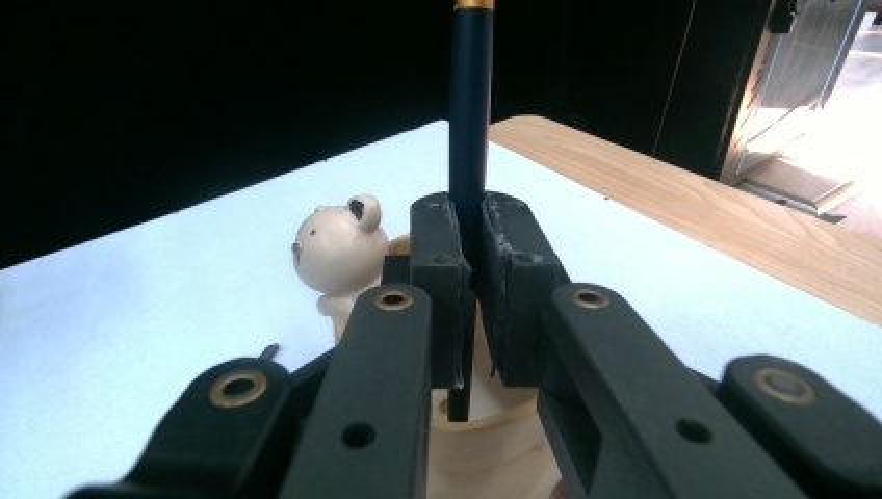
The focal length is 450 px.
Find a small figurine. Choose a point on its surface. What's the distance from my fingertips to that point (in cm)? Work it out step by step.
Where the fingertips would meet: at (475, 275), depth ≈ 11.2 cm
Small figurine: at (342, 244), depth ≈ 11.5 cm
Ahead = object depth - fingertip depth = 11.5 - 11.2 = 0.3 cm
Right of the fingertips ≈ -3.4 cm
Down from the fingertips ≈ -0.8 cm
Total distance = √(ahead² + right² + down²) = √(0.3² + (-3.4)² + (-0.8)²) = 3.5 cm
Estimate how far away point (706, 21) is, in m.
1.036
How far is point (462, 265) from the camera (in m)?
0.084
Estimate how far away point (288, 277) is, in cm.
26.6
